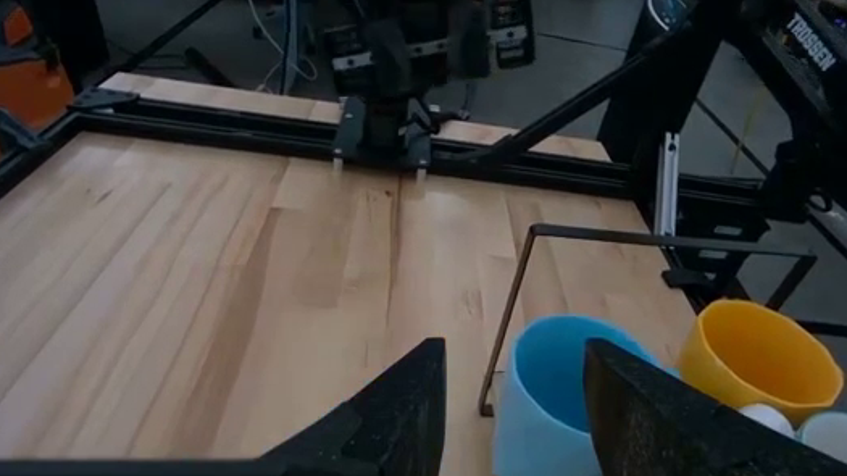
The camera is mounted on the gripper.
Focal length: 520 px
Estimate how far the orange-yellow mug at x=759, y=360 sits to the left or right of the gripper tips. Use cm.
right: 18.5 centimeters

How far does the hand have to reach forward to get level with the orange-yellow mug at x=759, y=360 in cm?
roughly 22.3 centimeters

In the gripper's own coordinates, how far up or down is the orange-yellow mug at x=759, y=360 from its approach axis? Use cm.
down: 12.3 centimeters

